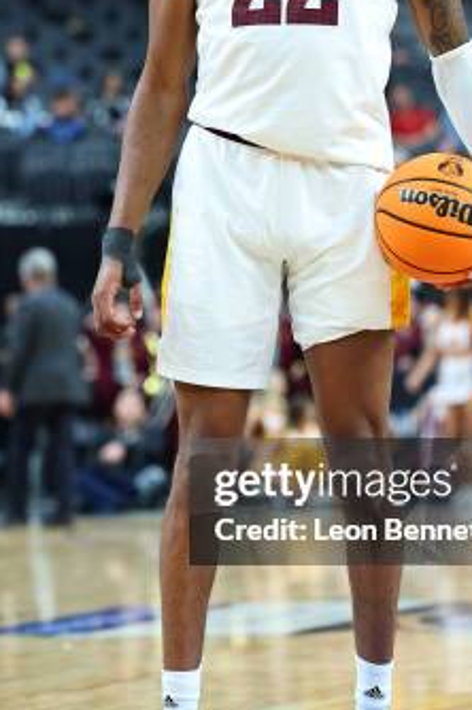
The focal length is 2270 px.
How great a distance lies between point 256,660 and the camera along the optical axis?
23.8 ft

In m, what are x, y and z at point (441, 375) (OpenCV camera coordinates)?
(1.35, 0.13, 14.86)

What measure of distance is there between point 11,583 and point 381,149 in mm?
6310

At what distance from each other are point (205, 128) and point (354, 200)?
34 cm

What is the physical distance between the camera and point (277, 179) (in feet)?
14.6

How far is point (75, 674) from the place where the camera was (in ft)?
22.8

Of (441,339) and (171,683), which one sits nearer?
(171,683)

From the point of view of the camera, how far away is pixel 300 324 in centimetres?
453

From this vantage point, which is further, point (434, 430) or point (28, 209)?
point (28, 209)

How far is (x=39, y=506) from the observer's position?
1636cm

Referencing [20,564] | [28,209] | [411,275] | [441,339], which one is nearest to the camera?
[411,275]

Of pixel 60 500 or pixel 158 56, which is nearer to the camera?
pixel 158 56

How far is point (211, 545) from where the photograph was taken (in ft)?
14.8

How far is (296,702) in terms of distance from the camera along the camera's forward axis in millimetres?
6167

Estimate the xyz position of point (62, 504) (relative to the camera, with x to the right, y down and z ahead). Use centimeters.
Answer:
(-112, 97, 1478)

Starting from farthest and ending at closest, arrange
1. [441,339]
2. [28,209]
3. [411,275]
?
[28,209] → [441,339] → [411,275]

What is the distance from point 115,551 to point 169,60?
313 inches

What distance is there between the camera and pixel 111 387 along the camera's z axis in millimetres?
16463

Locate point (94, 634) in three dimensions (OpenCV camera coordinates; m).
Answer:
(-0.51, 1.00, 8.19)

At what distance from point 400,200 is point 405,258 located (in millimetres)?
113

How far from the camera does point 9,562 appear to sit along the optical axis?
11.9m

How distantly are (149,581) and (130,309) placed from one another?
592 cm

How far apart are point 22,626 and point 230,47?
14.8ft
